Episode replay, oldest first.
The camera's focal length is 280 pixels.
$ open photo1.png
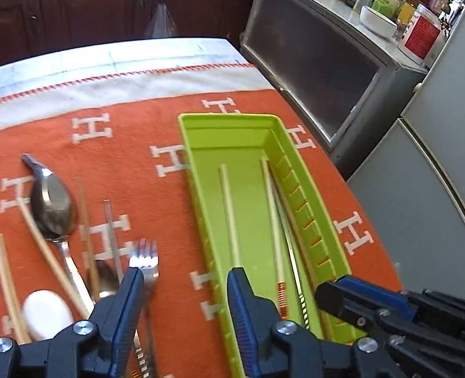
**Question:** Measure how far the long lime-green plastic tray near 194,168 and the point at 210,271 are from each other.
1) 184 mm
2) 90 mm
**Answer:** 2

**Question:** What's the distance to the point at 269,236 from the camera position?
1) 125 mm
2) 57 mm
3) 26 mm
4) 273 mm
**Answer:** 4

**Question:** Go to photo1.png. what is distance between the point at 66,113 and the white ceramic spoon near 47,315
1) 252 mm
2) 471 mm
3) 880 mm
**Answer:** 1

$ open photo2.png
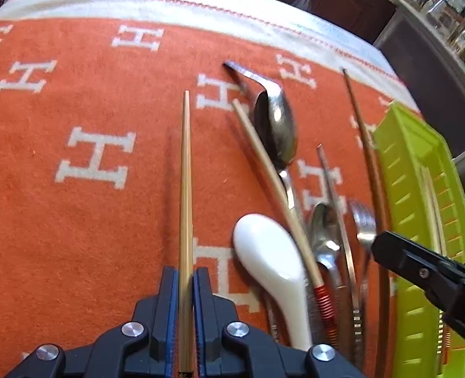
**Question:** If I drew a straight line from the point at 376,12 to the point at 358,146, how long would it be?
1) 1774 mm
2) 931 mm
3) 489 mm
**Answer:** 2

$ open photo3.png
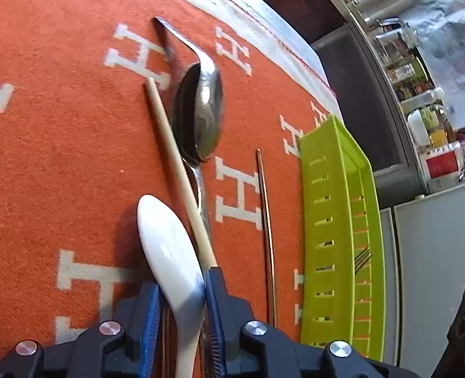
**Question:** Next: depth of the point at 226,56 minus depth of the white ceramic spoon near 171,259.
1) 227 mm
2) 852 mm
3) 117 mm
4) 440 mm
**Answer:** 3

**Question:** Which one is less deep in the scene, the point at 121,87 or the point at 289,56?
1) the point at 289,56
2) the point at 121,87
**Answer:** 2

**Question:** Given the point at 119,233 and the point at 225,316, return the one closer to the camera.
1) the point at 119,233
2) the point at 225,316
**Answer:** 2

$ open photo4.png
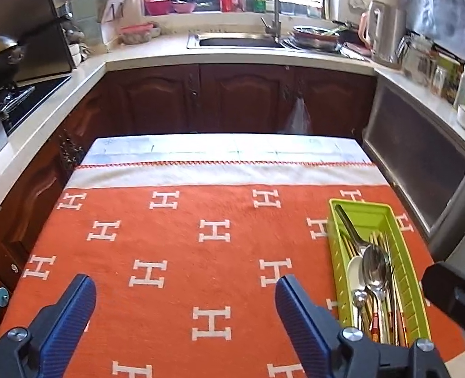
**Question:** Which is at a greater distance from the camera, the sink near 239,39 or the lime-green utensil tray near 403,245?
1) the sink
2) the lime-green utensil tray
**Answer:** 1

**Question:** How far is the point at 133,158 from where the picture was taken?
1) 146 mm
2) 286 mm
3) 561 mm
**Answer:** 3

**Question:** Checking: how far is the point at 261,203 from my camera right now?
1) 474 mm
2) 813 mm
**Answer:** 1

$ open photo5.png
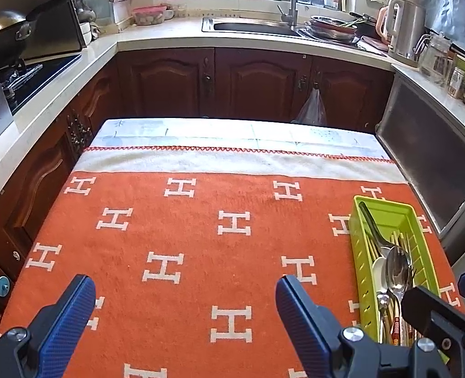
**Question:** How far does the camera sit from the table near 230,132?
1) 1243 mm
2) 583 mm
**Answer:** 2

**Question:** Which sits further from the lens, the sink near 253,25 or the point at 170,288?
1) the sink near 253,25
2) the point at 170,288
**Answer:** 1

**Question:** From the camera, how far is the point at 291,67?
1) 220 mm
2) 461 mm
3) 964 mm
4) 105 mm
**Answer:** 3

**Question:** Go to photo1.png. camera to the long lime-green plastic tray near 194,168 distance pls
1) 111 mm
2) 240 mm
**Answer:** 2

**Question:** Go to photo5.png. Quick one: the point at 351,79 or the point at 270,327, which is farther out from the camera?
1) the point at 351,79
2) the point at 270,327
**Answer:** 1

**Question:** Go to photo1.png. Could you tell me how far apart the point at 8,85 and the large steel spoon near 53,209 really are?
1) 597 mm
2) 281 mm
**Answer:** 2

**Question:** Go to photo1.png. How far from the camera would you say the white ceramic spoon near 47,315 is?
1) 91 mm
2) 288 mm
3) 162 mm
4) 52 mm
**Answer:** 3

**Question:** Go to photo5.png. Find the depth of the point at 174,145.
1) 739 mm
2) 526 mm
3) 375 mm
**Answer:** 2

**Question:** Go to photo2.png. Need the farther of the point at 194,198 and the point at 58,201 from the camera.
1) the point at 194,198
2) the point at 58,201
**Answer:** 1

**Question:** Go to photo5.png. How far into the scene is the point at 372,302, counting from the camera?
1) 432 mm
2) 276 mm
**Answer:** 2

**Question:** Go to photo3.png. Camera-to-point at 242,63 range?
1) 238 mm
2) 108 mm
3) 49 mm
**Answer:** 1

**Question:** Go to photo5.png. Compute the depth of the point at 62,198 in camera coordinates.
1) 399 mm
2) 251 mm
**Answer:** 1

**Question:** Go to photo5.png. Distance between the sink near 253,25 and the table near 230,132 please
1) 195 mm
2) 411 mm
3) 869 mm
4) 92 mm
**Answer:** 3

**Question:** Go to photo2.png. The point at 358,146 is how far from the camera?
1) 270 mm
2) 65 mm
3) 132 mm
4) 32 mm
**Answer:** 1

